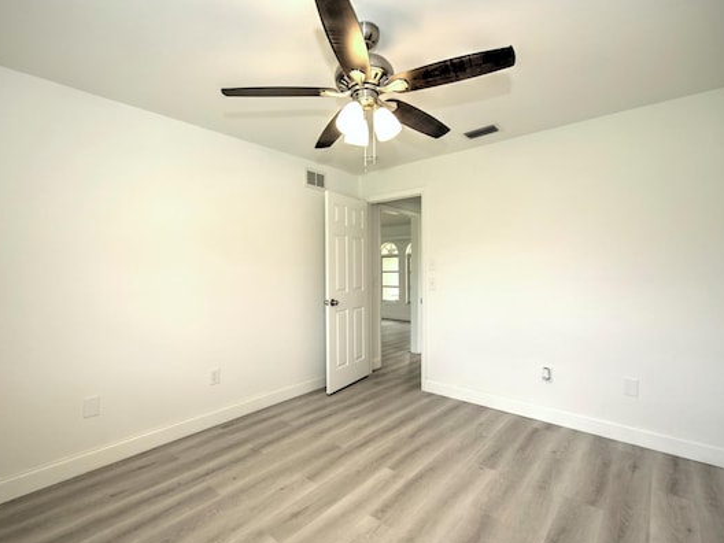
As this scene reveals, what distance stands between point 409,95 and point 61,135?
2.22 m

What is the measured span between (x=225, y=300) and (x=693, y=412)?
11.6ft

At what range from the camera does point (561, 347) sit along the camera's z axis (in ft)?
9.67

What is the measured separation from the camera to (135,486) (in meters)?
2.12

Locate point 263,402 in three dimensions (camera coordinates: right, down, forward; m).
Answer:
(-0.91, 1.22, 3.29)

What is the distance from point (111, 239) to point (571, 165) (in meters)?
3.49

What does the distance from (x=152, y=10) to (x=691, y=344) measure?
3.69 m

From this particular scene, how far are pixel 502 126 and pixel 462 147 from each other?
1.70 feet

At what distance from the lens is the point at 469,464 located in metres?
2.36

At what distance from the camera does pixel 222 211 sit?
301cm

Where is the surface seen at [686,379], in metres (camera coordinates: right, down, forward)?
(2.21, 0.73, 2.45)

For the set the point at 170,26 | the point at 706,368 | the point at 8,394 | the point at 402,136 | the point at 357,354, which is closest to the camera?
the point at 170,26

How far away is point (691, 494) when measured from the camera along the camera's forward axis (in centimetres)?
205

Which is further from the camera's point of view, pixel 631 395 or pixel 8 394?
pixel 631 395

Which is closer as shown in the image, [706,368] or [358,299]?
[706,368]

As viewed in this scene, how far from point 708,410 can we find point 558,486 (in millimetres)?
1209

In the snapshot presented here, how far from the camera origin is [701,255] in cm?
239

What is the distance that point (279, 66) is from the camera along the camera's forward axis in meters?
2.00

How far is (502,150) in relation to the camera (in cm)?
324

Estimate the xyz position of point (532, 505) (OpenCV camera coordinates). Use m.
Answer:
(0.93, 1.27, 1.95)

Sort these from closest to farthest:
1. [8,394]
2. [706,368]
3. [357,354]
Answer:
[8,394] → [706,368] → [357,354]

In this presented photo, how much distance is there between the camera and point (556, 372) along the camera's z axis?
2.97 m

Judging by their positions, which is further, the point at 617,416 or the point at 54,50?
the point at 617,416
